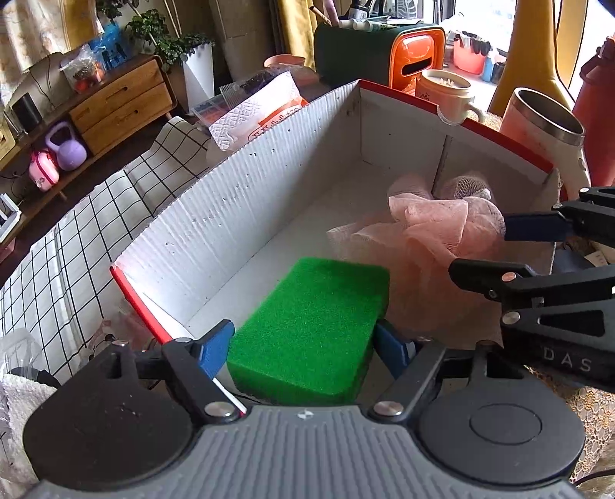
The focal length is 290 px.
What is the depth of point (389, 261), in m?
0.178
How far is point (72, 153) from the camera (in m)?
1.002
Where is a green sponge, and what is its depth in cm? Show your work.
Pixel: (311, 330)
Edge pixels: (252, 313), (373, 349)
Span in pixels = √((373 - 252)² + (349 - 313)²) = 126 px
Actual span ≈ 6.5 cm
Depth = focal length · actual span / span in pixels = 290 · 6.5 / 126 = 15.0 cm
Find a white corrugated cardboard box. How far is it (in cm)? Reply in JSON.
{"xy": [231, 215], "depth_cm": 22.0}
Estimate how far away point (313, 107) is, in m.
0.227
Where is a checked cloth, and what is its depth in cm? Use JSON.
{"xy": [73, 246], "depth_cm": 31.9}
